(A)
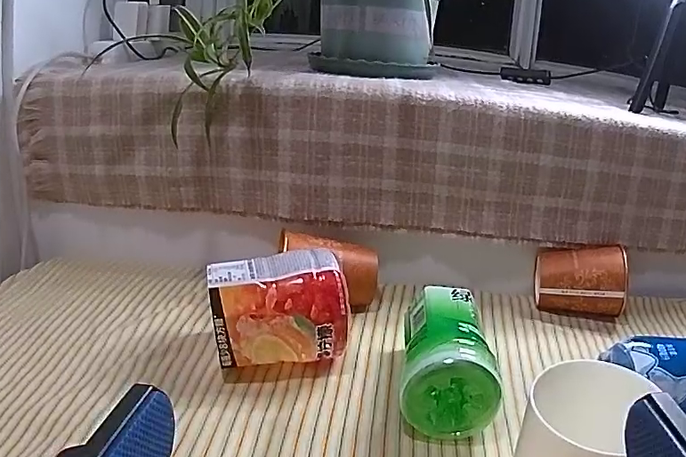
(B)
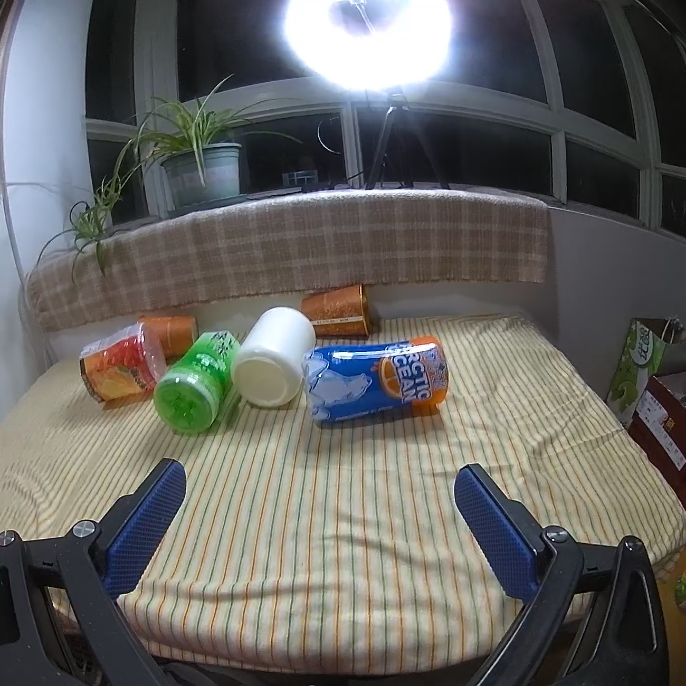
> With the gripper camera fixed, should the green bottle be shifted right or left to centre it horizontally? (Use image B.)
right
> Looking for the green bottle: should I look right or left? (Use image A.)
right
